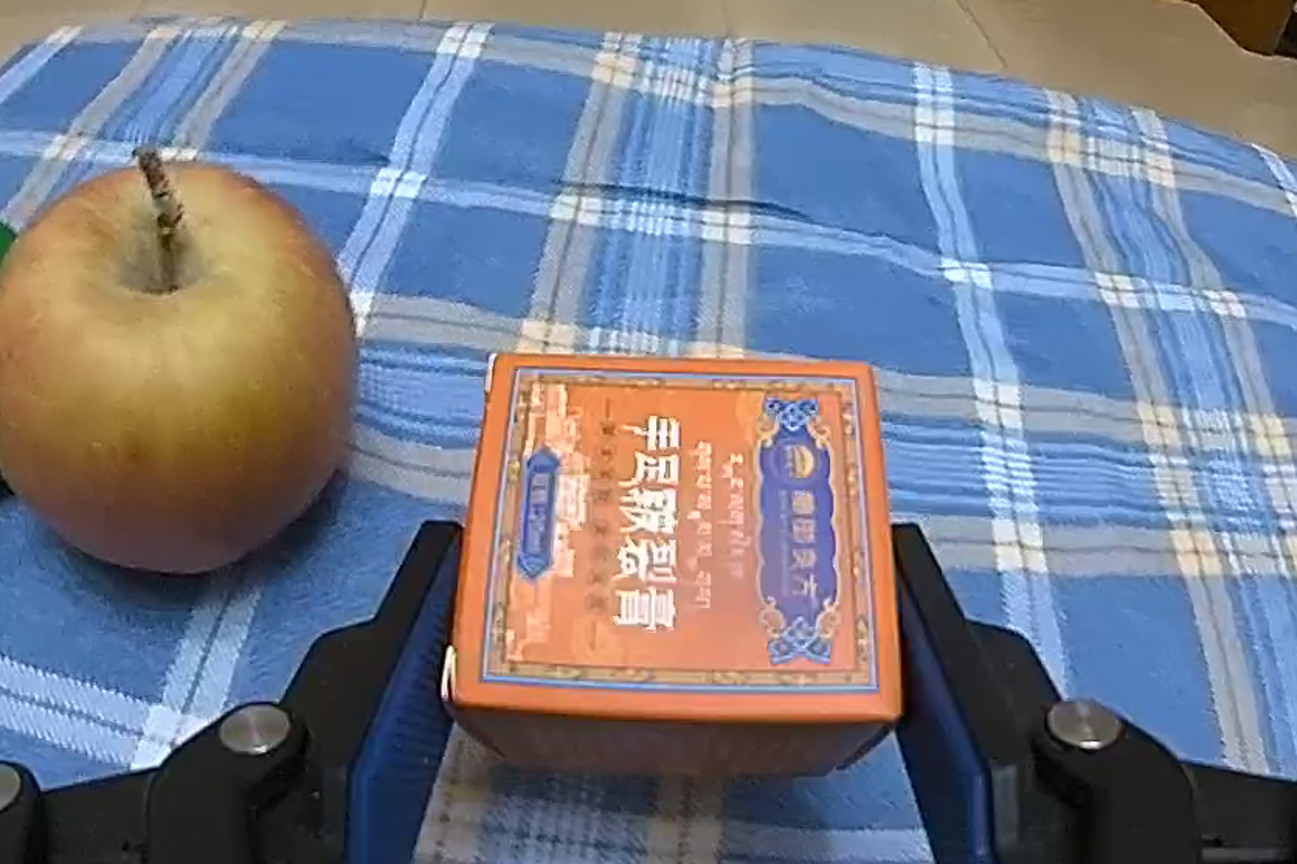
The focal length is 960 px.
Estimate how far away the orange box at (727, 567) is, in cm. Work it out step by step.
Real span ≈ 4.6 cm
Edges: (462, 561), (890, 571)
Span in pixels = √((890 − 462)² + (571 − 561)²) = 428 px
Distance = focal length × real span / span in pixels = 960 × 4.6 / 428 = 10.3 cm
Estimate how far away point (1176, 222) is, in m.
0.286
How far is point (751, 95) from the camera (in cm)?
28.9
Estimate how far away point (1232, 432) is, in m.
0.218
